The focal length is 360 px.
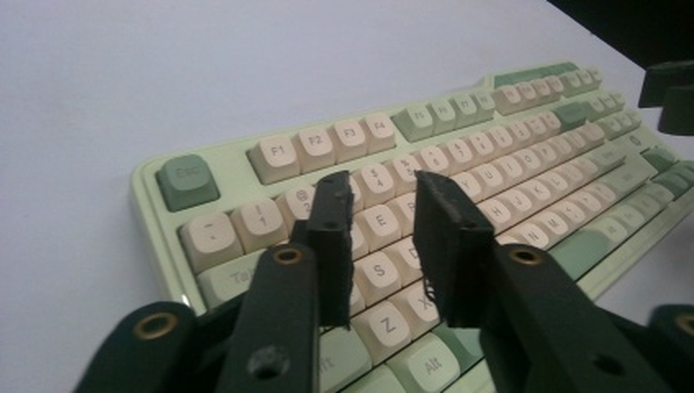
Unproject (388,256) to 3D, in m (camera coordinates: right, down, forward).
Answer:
(0.017, 0.024, 0.146)

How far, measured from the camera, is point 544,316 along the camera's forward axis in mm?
57

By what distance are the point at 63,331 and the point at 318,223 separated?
116 millimetres

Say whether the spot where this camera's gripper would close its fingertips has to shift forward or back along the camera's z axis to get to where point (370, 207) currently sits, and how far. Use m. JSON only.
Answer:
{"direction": "forward", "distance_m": 0.049}

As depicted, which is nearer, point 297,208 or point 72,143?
point 297,208

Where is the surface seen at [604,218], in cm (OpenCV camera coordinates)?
(14.6, 1.2, 20.0)

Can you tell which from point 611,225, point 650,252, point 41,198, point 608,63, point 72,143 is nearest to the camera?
point 41,198

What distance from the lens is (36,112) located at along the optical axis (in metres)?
0.179

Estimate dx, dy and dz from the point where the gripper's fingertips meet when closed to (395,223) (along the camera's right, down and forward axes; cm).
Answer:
(1.1, 1.0, 4.3)

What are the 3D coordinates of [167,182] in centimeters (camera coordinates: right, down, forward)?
(-6.7, -0.5, 13.1)

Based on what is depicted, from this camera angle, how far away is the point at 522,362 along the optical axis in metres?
0.066

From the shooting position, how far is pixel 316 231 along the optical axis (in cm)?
7.5

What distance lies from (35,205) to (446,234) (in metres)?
0.171

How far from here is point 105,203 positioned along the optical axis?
160 mm

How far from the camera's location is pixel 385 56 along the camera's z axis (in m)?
0.301

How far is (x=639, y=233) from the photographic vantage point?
206 mm

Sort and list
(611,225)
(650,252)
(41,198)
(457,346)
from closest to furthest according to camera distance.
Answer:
1. (457,346)
2. (41,198)
3. (611,225)
4. (650,252)

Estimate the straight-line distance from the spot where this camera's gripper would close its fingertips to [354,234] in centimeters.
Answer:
3.7

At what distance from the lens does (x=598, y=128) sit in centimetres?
25.3

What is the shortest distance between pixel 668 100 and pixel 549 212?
7.8cm

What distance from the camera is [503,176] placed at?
19.6 cm

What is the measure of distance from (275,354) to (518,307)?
0.042 m

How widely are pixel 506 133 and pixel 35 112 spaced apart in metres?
0.256

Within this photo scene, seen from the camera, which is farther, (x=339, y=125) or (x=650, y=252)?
(x=650, y=252)

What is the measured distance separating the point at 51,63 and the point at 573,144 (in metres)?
0.323

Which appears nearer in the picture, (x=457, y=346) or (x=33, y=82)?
(x=457, y=346)

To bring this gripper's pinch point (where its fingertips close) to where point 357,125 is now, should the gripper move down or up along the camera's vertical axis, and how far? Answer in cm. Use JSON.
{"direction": "up", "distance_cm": 3.7}
